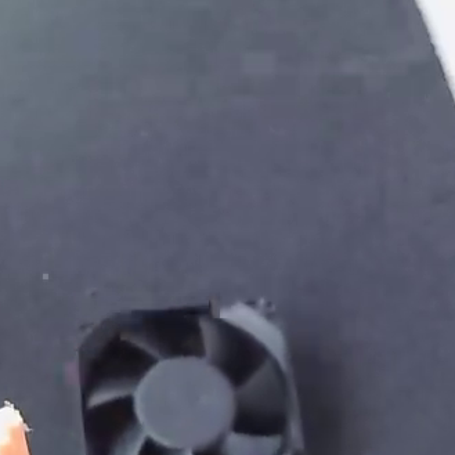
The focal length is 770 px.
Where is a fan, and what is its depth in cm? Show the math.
Location: (191, 407)
Edge pixels: (83, 417), (295, 396)
Span in the image = √((295 - 83)² + (417 - 396)²) = 213 px
True span ≈ 9.1 cm
Depth = focal length · true span / span in the image = 770 · 9.1 / 213 = 32.9 cm
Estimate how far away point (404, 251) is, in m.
0.402
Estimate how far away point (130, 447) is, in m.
0.309
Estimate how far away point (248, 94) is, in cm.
43.9
